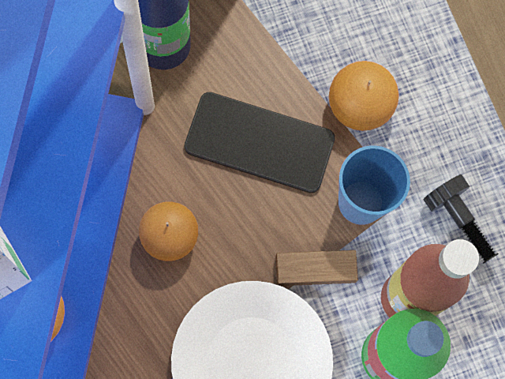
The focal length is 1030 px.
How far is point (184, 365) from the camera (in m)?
1.042
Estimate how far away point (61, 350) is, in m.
1.038
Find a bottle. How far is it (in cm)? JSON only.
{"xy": [431, 278], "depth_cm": 91.0}
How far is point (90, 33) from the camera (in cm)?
85.4
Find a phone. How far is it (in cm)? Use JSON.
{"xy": [259, 142], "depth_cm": 111.0}
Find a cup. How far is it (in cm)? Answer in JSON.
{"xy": [372, 184], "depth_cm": 110.6}
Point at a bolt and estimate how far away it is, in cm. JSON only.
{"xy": [460, 213], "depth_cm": 107.4}
